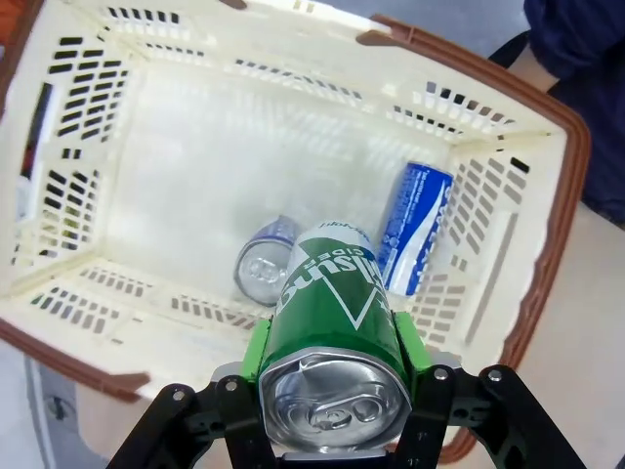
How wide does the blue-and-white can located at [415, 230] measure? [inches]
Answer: Somewhere near 2.0 in.
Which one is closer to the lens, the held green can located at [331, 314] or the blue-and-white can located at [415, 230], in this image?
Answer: That would be the held green can.
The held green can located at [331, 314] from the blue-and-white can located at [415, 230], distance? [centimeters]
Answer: Roughly 23.6 cm in a straight line.
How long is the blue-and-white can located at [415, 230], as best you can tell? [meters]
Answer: Roughly 0.126 m.
